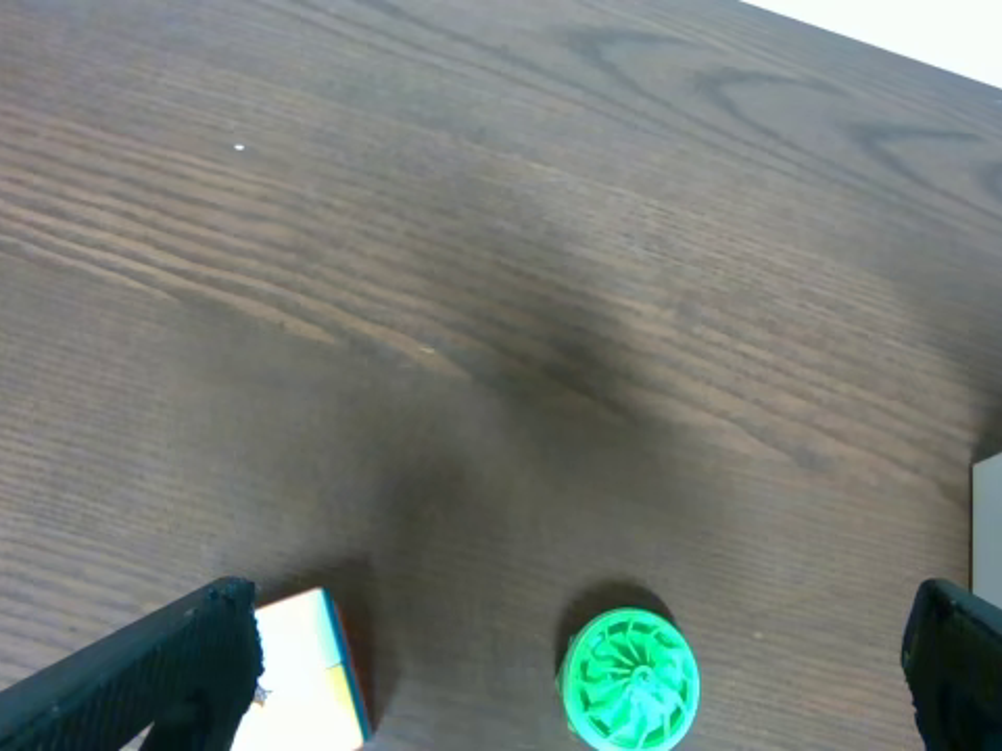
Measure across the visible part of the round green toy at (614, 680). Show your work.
True span ≈ 5.2 cm
Opposite edges: (560, 680), (698, 680)
Span in the image = 698 - 560 = 138 px
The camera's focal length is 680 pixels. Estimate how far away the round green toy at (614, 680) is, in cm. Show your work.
Depth = focal length * true span / span in the image = 680 * 5.2 / 138 = 25.6 cm
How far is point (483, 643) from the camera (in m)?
0.269
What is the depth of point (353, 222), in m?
0.341
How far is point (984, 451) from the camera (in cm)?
36.0
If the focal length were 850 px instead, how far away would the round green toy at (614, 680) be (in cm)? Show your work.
Depth = focal length * true span / span in the image = 850 * 5.2 / 138 = 32.0 cm
